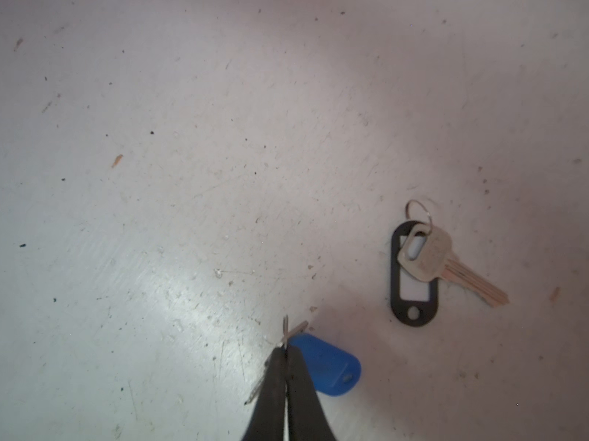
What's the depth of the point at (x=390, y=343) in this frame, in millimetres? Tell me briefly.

The point at (x=390, y=343) has a depth from the camera of 127 millimetres.

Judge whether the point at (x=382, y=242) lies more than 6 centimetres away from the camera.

yep

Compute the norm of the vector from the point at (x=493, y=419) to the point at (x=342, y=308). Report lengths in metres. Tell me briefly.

The real-world distance between the point at (x=493, y=419) and the point at (x=342, y=308) is approximately 0.081 metres.

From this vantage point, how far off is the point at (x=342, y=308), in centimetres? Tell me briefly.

The point at (x=342, y=308) is at a depth of 13.1 centimetres.

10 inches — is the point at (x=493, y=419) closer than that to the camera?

yep

